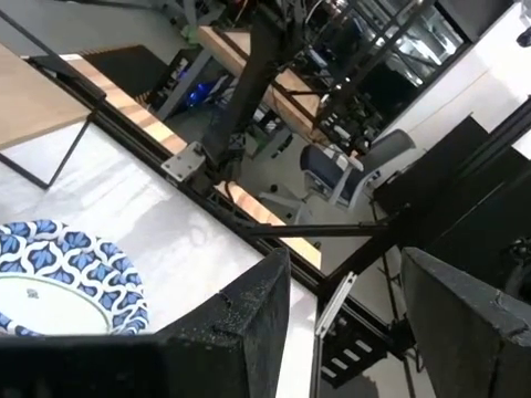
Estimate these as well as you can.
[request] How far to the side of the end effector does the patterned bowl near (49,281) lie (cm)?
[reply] left: 31.7
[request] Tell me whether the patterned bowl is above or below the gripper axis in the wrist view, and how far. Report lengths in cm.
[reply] down: 17.0
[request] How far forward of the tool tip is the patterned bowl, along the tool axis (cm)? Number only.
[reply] 25.6
